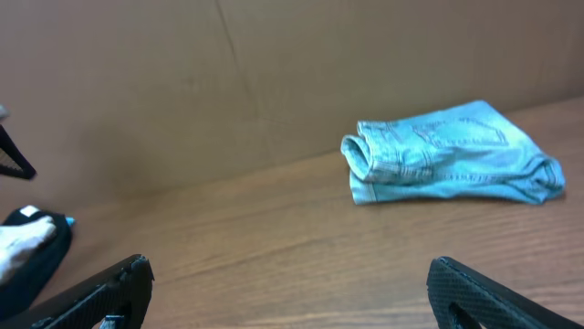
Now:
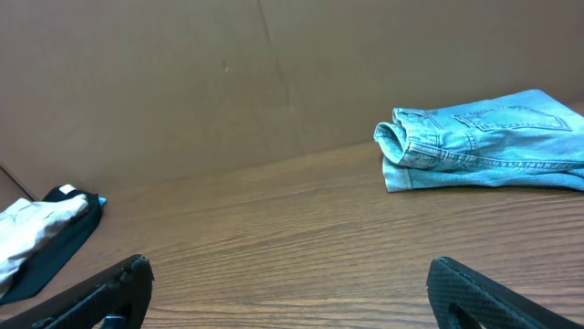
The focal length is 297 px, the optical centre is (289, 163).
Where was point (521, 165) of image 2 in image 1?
[468, 178]
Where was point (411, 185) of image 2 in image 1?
[376, 198]
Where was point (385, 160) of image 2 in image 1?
[352, 174]
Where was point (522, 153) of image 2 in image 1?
[469, 166]
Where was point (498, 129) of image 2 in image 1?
[449, 146]
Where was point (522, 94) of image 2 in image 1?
[470, 106]
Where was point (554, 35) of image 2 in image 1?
[493, 53]
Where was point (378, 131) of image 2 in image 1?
[344, 144]
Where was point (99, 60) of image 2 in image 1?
[56, 80]
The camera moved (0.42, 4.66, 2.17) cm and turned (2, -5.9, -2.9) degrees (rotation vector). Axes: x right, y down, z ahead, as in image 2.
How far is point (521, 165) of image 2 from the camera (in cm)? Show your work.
In image 1: (468, 178)
Lens distortion: small
With the camera's turn undone = (468, 178) rotated by (-2, 5.9, 2.9) degrees = (512, 200)
Disparity in y = 200 - 165 = 35 px
Pixels from centre = 200 - 163 = 37 px
Depth = (focal length * move down - pixels from centre * move ahead) / disparity = (297 * 4.66 - 37 * 2.17) / 35 = (1384.02 - 80.29) / 35 = 1303.73 / 35 = 37.2 cm
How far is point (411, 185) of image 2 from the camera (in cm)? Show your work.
In image 1: (376, 198)
Lens distortion: small
With the camera's turn undone = (376, 198) rotated by (-2, 5.9, 2.9) degrees = (409, 215)
Disparity in y = 215 - 185 = 30 px
Pixels from centre = 215 - 163 = 52 px
Depth = (focal length * move down - pixels from centre * move ahead) / disparity = (297 * 4.66 - 52 * 2.17) / 30 = (1384.02 - 112.84) / 30 = 1271.18 / 30 = 42.4 cm
